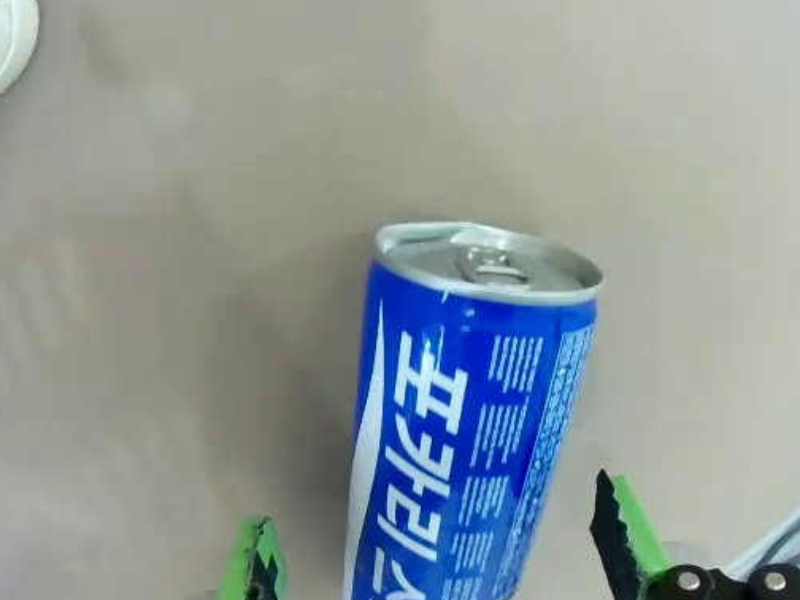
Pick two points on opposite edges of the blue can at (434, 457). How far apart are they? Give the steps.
Physical size: about 4.7 cm
Opposite edges: (353, 443), (550, 478)
Apparent size = sqrt((550 - 353)^2 + (478 - 443)^2) = 200 px
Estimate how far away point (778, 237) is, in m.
0.18
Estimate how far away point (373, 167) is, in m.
0.14
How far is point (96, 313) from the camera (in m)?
0.14
